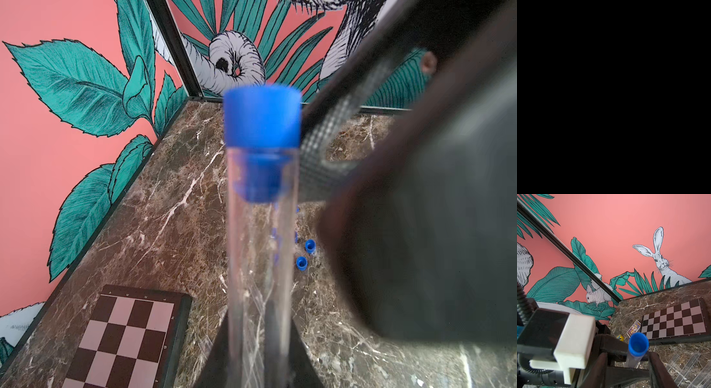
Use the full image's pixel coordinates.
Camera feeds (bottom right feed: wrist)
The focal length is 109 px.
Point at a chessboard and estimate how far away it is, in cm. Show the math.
Location: (674, 321)
Endpoints: (669, 307), (678, 343)
Size in the image = √((678 - 669)² + (343 - 307)²) = 37 px
Real size ≈ 14.5 cm
Distance = focal length × real size / size in the image = 109 × 14.5 / 37 = 42.7 cm
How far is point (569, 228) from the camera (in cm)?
65.4
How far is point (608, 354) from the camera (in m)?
0.142
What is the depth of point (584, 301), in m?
0.820
